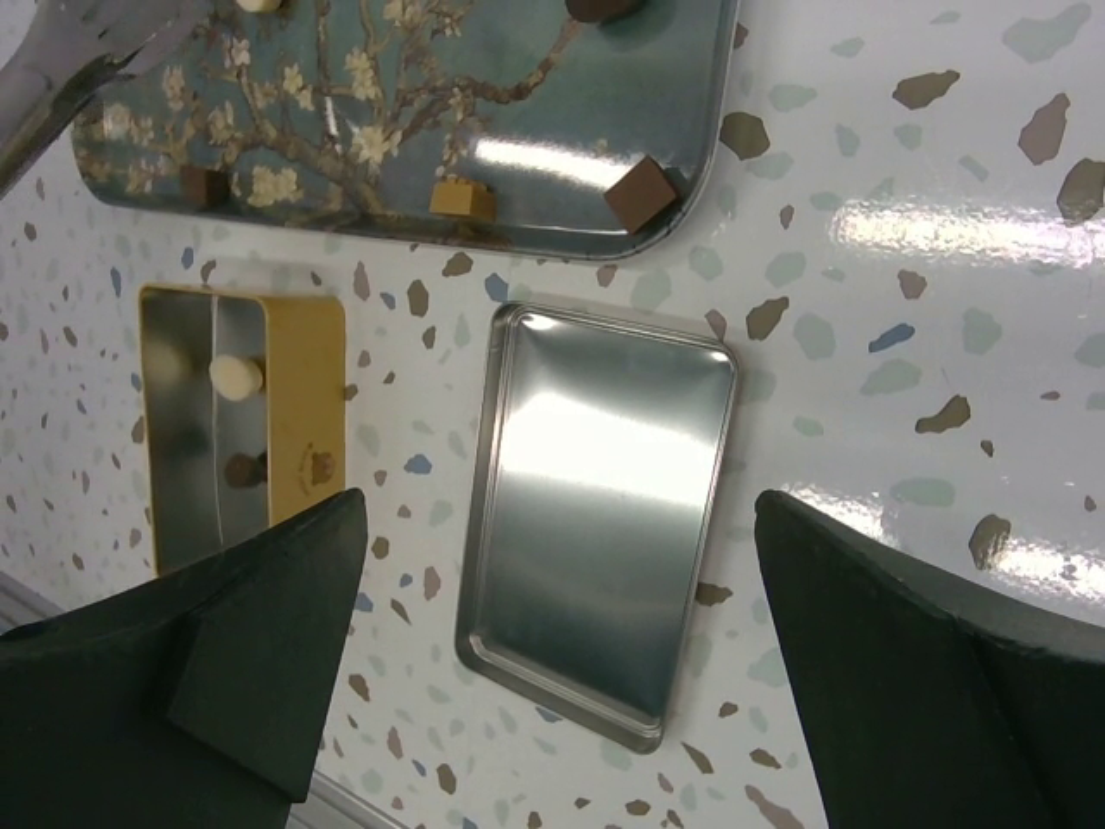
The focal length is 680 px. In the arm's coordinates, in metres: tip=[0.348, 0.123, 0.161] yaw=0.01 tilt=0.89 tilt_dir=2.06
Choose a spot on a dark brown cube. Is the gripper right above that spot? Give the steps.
Dark brown cube: at (643, 194)
Spot straight below the gripper: (744, 432)
Gap right in the picture ≈ -0.034 m
Gap up in the picture ≈ 0.093 m
Picture right, in the arm's axes = (cos(yaw), sin(yaw)) = (cos(0.01), sin(0.01)) = (1.000, 0.010)
Picture up, in the arm's axes = (-sin(yaw), cos(yaw)) = (-0.010, 1.000)
Move = gap right × picture right + gap up × picture up = -0.034 × (1.000, 0.010) + 0.093 × (-0.010, 1.000) = (-0.035, 0.093) m
Target = tip + move = (0.348, 0.123) + (-0.035, 0.093) = (0.313, 0.216) m
Length of the move = √((-0.035)² + 0.093²) = 0.099 m
Lined up (within 0.02 m)? 0.099 ≥ 0.02, so no
